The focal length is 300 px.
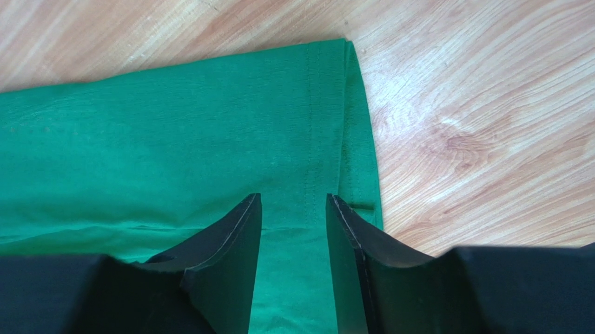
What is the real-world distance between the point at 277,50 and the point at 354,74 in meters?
0.05

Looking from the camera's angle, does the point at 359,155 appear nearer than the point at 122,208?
Yes

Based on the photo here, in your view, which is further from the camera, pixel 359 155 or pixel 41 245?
pixel 41 245

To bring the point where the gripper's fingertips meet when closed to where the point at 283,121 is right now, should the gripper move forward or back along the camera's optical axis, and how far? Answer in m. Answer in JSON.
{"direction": "forward", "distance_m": 0.040}

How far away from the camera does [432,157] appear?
0.630 feet

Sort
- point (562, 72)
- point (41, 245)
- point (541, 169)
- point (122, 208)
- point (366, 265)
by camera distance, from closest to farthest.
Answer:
1. point (366, 265)
2. point (562, 72)
3. point (541, 169)
4. point (122, 208)
5. point (41, 245)

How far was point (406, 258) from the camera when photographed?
2.77 inches

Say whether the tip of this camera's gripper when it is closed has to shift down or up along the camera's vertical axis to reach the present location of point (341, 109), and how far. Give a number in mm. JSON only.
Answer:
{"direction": "up", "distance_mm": 51}

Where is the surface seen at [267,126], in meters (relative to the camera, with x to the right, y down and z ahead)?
(-0.017, -0.025, 0.193)

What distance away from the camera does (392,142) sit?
0.19m

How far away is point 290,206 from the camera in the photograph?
8.23 inches

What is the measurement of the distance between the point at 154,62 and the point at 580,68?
248mm

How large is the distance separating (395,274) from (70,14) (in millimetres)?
233

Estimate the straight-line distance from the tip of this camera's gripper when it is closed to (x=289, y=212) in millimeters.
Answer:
63

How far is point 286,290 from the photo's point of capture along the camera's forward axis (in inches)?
9.55

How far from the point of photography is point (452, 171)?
0.636 ft

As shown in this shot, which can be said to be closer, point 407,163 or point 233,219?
point 233,219

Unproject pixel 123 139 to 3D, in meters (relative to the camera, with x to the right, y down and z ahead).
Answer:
(-0.117, -0.018, 0.205)

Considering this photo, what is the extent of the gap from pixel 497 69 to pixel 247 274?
0.570ft

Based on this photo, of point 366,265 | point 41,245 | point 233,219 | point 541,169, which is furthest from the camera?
point 41,245

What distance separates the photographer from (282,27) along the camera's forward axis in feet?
0.57

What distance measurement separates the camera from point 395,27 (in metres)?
0.17

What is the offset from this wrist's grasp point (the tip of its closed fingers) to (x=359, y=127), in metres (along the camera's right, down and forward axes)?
(0.041, -0.041, 0.038)

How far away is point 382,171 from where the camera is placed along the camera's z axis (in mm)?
199

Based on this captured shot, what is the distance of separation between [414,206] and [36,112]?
0.27m

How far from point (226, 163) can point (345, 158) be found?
0.08 meters

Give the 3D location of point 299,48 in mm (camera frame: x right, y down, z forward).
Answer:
(3, -68, 173)
